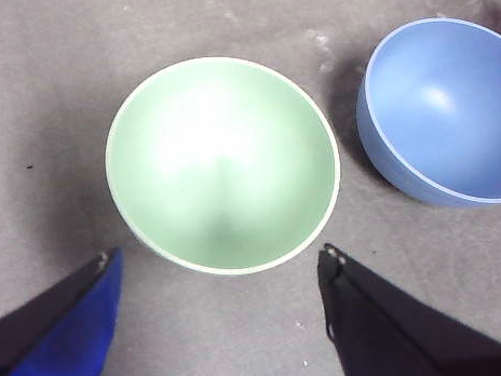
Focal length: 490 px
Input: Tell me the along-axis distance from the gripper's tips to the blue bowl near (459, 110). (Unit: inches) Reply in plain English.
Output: 12 in forward.
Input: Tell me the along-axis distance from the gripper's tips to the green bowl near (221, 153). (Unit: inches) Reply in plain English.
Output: 10 in forward.
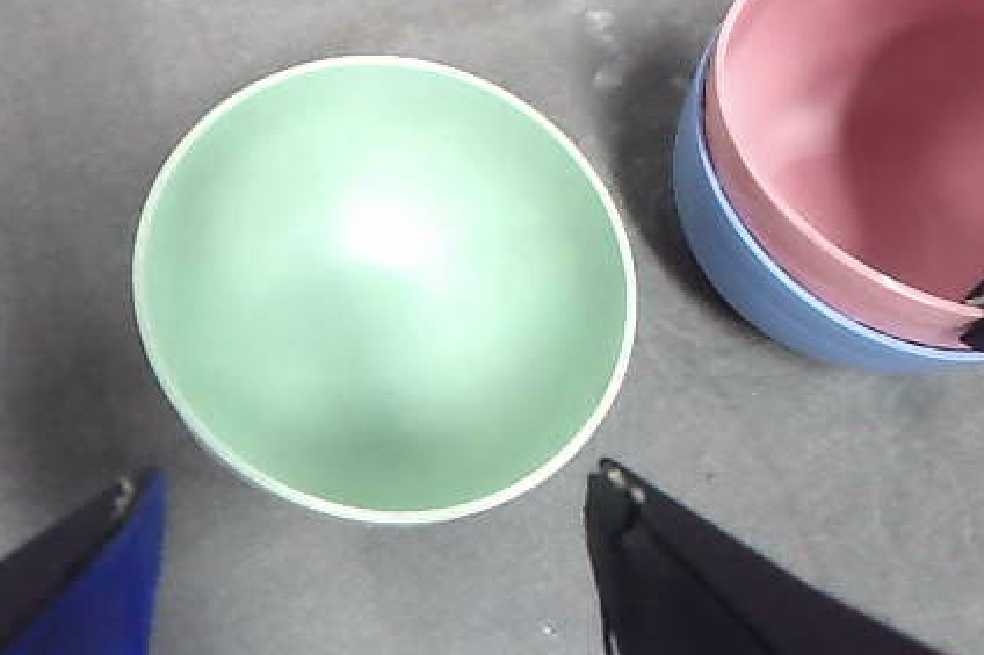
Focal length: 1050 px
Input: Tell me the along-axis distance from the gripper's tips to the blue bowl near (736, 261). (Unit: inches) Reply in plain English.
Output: 9 in forward.
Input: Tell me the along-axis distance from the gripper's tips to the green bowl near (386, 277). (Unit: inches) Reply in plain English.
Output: 10 in forward.
